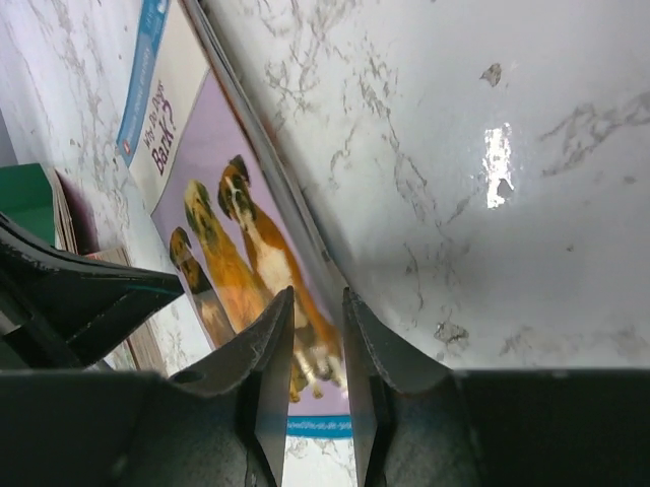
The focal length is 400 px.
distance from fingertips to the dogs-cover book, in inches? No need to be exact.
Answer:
5
